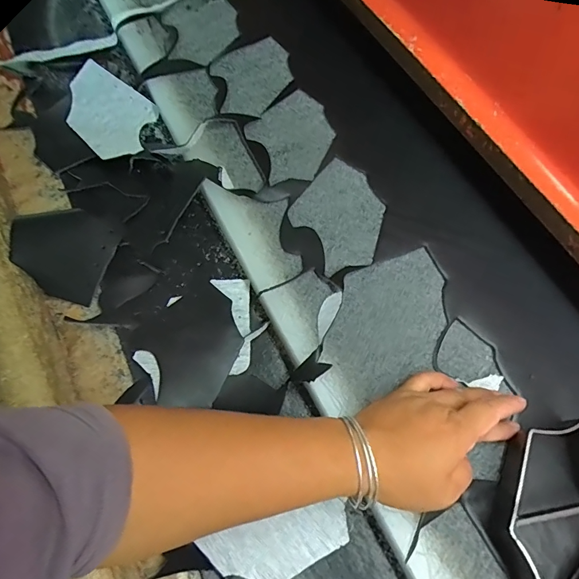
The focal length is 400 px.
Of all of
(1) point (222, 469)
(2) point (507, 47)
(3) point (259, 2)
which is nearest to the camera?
(1) point (222, 469)

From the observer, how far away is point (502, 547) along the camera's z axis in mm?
314

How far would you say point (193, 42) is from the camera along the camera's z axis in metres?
0.516

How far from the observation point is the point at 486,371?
0.366 metres

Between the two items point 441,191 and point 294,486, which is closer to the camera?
point 294,486

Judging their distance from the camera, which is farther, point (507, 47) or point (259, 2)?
point (259, 2)

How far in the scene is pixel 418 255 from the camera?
16.19 inches

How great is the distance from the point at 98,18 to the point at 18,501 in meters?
0.670

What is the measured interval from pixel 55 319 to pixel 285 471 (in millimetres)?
274

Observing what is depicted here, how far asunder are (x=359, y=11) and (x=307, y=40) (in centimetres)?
7.8

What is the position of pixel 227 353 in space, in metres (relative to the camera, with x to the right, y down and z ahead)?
(-0.062, 0.064, 0.392)

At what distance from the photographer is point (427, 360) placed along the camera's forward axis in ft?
1.215

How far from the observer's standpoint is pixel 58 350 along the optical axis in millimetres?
369

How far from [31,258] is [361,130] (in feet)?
1.235

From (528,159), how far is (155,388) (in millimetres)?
410

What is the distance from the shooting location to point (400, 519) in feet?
1.045

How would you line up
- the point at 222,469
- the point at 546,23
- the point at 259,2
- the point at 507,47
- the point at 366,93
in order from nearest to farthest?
the point at 222,469
the point at 546,23
the point at 507,47
the point at 366,93
the point at 259,2

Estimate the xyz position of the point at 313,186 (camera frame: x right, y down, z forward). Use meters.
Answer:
(0.027, -0.115, 0.441)

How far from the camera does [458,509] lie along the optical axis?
32.2 centimetres

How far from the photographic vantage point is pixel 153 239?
450mm

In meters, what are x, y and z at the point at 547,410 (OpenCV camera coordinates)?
(0.228, 0.107, 0.350)

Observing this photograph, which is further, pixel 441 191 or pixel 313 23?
pixel 313 23

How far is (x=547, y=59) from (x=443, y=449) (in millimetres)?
331
